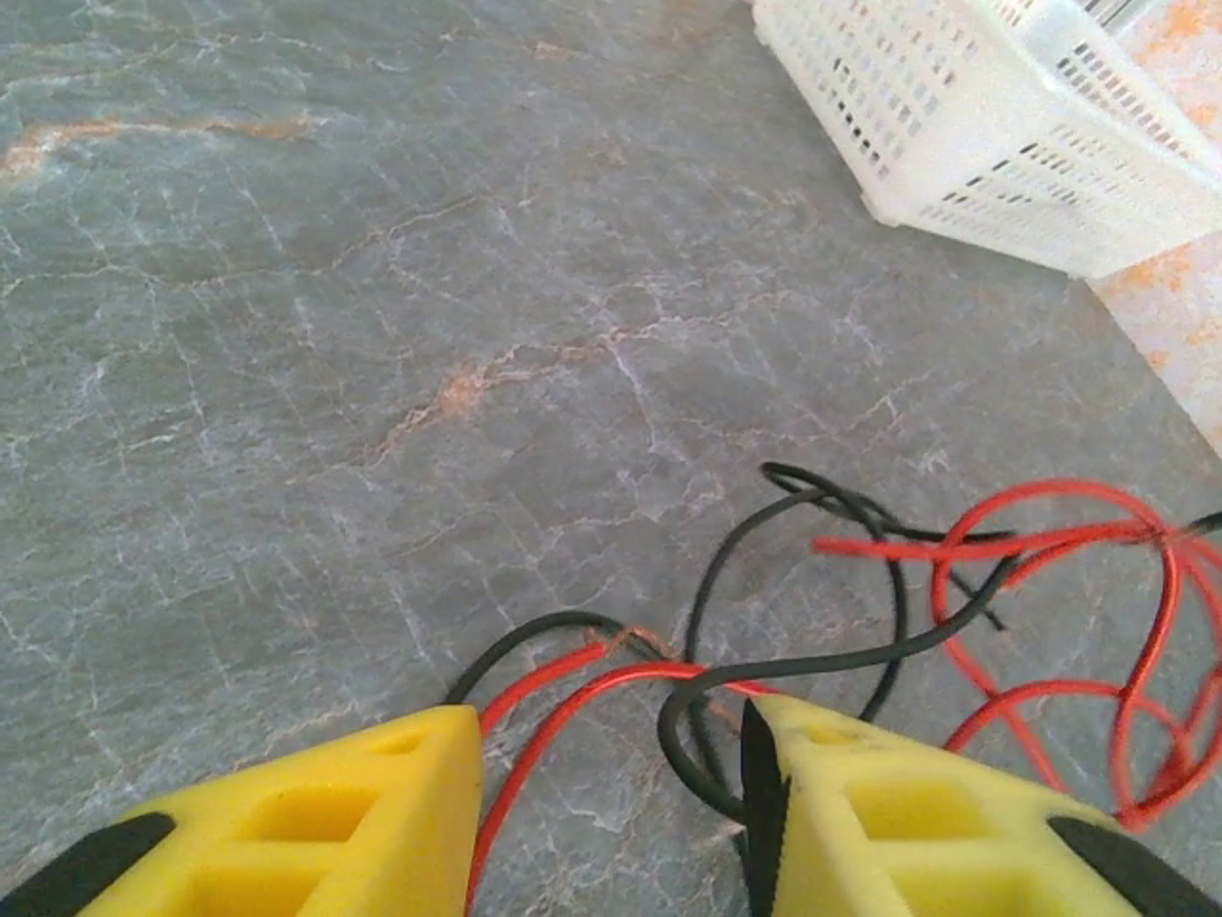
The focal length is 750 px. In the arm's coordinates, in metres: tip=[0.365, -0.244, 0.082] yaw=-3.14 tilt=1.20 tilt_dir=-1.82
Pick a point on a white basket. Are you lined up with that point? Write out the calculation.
White basket: pixel (993, 134)
Spot straight below the gripper: (424, 841)
Offset right in the image ≈ 0.197 m
Offset up in the image ≈ 0.308 m
Image right, in the arm's axes = (cos(yaw), sin(yaw)) = (cos(-3.14), sin(-3.14)) = (-1.000, -0.002)
Image up, in the arm's axes = (-sin(yaw), cos(yaw)) = (0.002, -1.000)
Move = offset right × image right + offset up × image up = 0.197 × (-1.000, -0.002) + 0.308 × (0.002, -1.000) = (-0.196, -0.308) m
Goal = tip + move = (0.365, -0.244) + (-0.196, -0.308) = (0.169, -0.552) m
Length of the move = √((-0.196)² + (-0.308)²) = 0.365 m
Lined up (within 0.02 m)? 0.365 ≥ 0.02, so no
